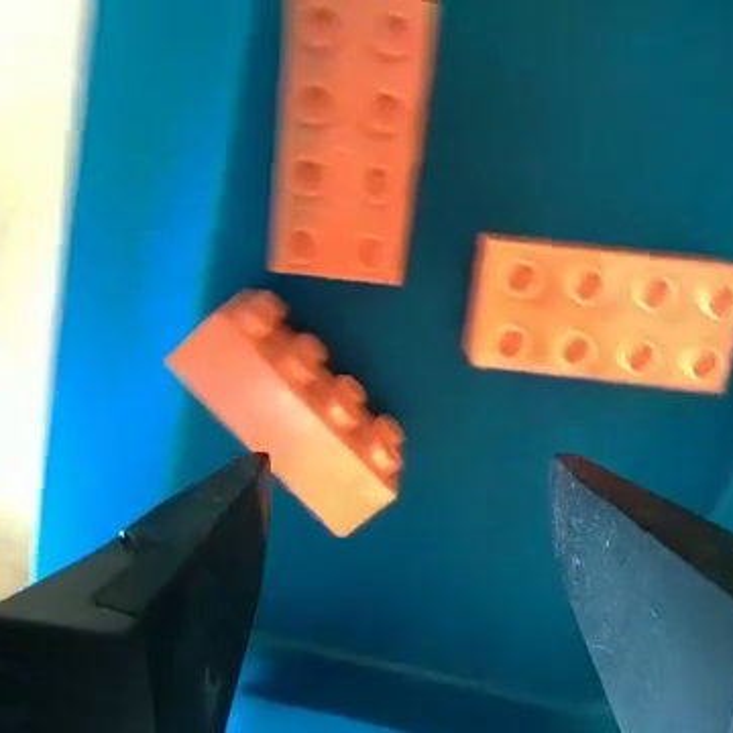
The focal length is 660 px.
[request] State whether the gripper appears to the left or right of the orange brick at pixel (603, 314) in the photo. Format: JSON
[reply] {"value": "left"}
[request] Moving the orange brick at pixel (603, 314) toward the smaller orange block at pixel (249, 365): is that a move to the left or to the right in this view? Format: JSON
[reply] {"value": "left"}
